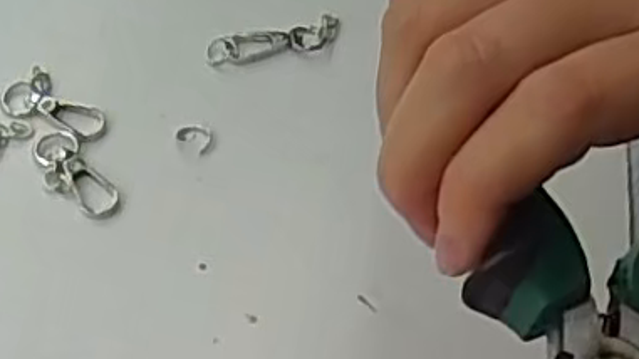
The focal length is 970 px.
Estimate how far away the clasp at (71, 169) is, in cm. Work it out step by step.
Endpoints: (41, 135), (105, 219)
Real size ≈ 3.6 cm
Size in the image = √((105 - 41)² + (219 - 135)²) = 106 px
Distance from the camera = focal length × real size / size in the image = 970 × 3.6 / 106 = 32.9 cm
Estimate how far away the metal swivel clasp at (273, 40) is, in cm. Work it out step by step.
Endpoints: (206, 56), (340, 28)
Real size ≈ 5.2 cm
Size in the image = √((340 - 206)² + (56 - 28)²) = 137 px
Distance from the camera = focal length × real size / size in the image = 970 × 5.2 / 137 = 36.8 cm
